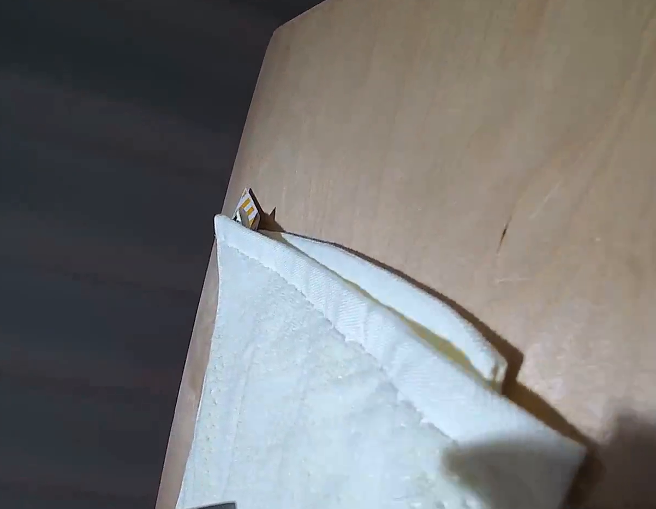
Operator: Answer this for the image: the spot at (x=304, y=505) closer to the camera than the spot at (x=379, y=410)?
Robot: no
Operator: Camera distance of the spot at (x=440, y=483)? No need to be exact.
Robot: It's roughly 0.14 metres from the lens.
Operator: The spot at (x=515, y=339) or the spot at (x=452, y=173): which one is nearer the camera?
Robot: I'd say the spot at (x=515, y=339).
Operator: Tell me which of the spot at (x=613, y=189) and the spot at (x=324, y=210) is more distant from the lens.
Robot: I'd go with the spot at (x=324, y=210).
